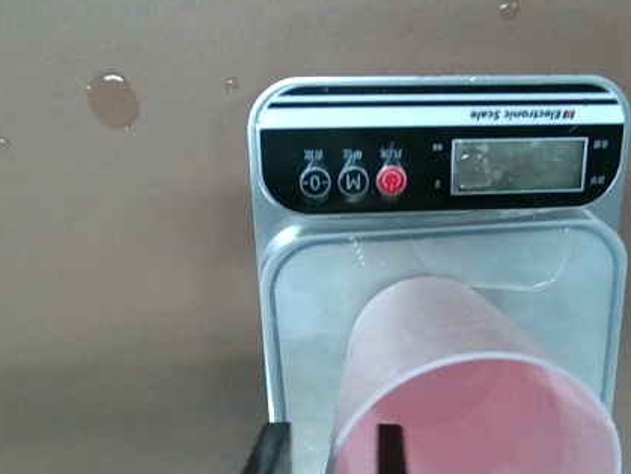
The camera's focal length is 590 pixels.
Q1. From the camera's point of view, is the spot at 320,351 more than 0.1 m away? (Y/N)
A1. Y

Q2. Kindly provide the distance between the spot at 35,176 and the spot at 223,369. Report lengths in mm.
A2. 113 mm

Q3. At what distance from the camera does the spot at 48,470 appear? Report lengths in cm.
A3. 28.4 cm

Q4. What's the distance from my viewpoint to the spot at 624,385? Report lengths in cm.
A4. 27.9 cm

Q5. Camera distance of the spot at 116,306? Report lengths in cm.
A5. 25.9 cm

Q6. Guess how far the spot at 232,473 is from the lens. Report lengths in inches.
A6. 11.3 in

